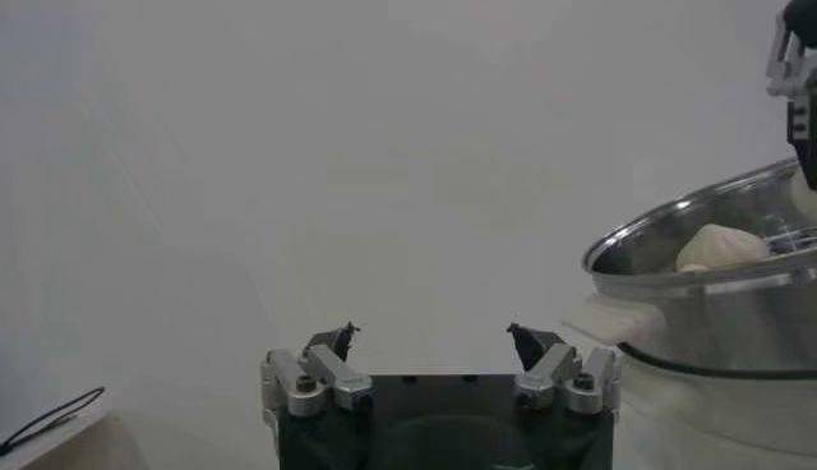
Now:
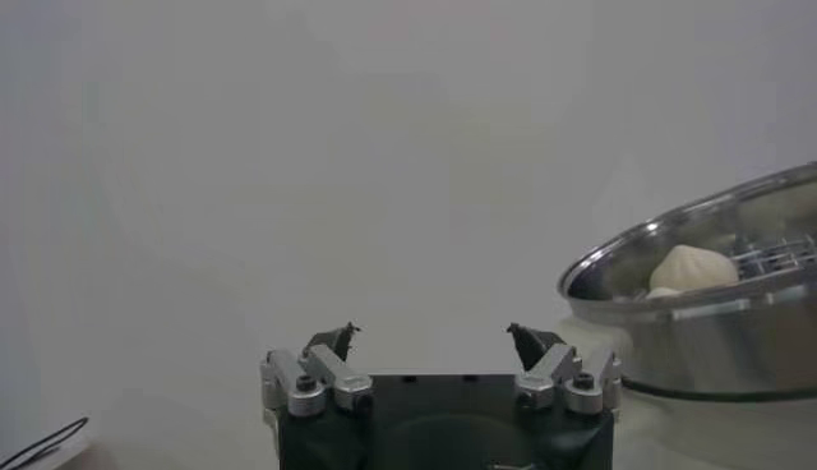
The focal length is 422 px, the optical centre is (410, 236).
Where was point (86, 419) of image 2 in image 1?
[102, 388]
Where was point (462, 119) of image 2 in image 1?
[482, 94]
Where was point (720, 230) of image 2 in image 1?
[753, 210]
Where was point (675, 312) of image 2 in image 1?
[708, 287]
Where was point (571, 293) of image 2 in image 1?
[596, 269]
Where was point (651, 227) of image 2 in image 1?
[680, 206]
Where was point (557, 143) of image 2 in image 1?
[580, 120]
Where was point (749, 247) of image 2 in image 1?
[784, 228]
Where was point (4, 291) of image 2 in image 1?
[24, 261]
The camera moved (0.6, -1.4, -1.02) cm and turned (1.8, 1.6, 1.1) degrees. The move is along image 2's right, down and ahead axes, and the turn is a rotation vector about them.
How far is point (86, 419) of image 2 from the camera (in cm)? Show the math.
Match in image 1: (102, 388)
Lens distortion: small
Corrected for the turn = (102, 388) rotated by (-1.8, -1.6, -1.1) degrees = (83, 413)
Shift in y = 413 − 419 = -6 px, too small to triangulate
Estimated depth ≈ 64.2 cm
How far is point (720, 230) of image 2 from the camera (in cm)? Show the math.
Match in image 1: (753, 210)
Lens distortion: small
Corrected for the turn = (753, 210) rotated by (-1.8, -1.6, -1.1) degrees = (733, 217)
Shift in x = 733 − 720 = 13 px
Pixels from centre = 733 − 410 = 323 px
Depth = (focal length × move right − pixels from centre × move ahead) ÷ shift = (422 × 0.6 − 323 × (-1.02)) ÷ 13 = (253.2 − (-329.46)) ÷ 13 = 582.66 ÷ 13 = 44.8 cm
